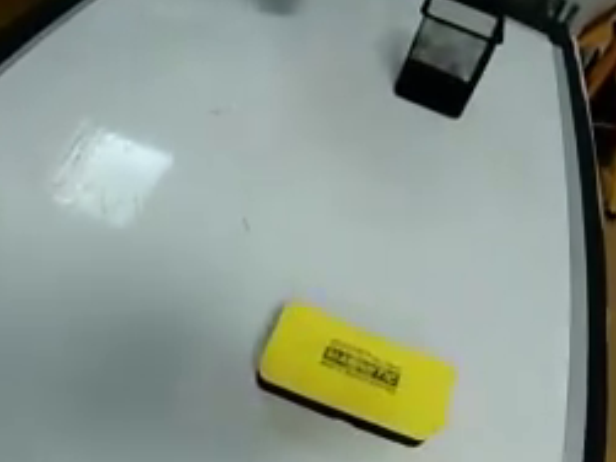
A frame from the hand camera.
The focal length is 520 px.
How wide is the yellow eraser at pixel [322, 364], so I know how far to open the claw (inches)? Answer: approximately 2 inches
